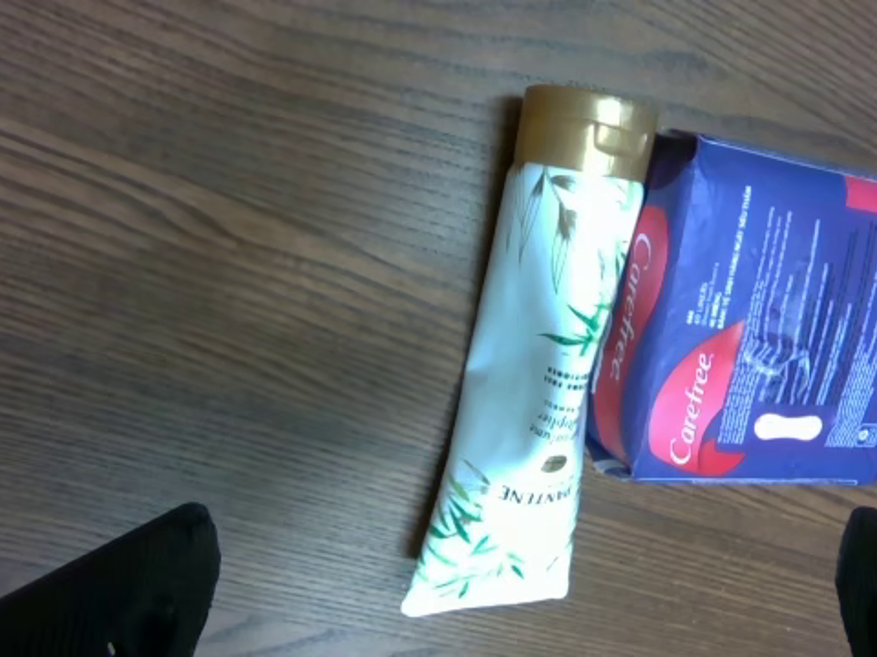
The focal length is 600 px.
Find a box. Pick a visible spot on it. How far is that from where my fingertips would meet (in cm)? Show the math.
Where the fingertips would meet: at (513, 540), depth: about 9.5 cm
Box: at (750, 382), depth: about 21.0 cm
Ahead = object depth - fingertip depth = 21.0 - 9.5 = 11.5 cm
Right of the fingertips: about 8.3 cm
Down from the fingertips: about -1.5 cm
Straight-line distance = sqrt(ahead^2 + right^2 + down^2) = sqrt(11.5^2 + 8.3^2 + (-1.5)^2) = 14.3 cm
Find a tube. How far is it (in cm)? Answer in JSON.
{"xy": [499, 541], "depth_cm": 22.8}
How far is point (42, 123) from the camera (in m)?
0.193
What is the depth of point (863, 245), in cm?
21.1
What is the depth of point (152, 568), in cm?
7.7
